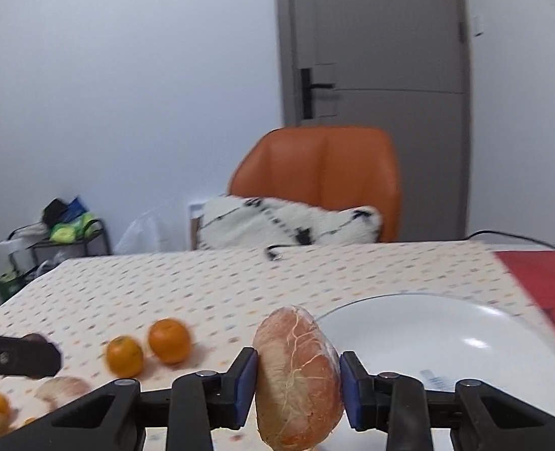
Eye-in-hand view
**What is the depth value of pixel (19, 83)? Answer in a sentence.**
It's roughly 1.75 m from the lens.

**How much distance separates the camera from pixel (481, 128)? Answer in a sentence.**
I'd say 1.51 m.

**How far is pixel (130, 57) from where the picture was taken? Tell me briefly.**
Somewhere near 1.69 m.

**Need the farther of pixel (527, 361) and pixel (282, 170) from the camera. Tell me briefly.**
Farther: pixel (282, 170)

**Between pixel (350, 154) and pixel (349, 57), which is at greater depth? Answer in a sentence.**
I'd go with pixel (349, 57).

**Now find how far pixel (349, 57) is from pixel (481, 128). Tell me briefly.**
Roughly 0.68 m.

